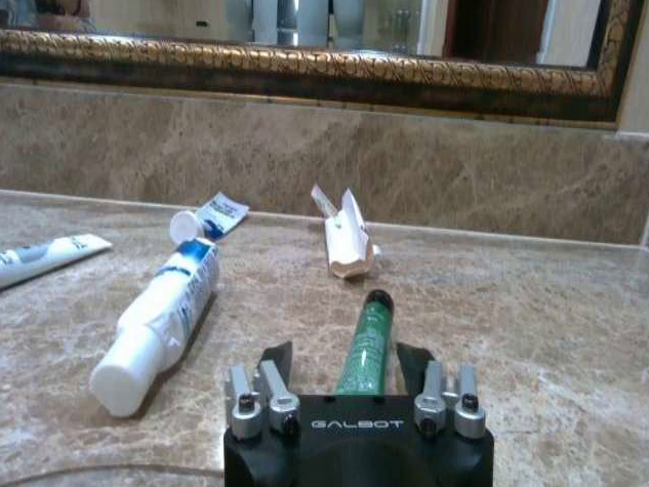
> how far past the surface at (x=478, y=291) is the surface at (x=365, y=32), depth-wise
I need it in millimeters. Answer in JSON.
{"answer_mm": 133}
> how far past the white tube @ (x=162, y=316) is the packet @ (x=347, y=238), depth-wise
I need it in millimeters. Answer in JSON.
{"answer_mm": 160}
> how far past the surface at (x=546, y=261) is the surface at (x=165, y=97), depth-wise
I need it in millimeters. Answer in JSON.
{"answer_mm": 69}
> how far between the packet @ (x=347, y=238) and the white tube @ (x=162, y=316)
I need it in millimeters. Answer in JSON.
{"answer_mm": 208}
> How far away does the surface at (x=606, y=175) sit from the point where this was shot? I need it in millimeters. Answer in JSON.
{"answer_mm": 471}
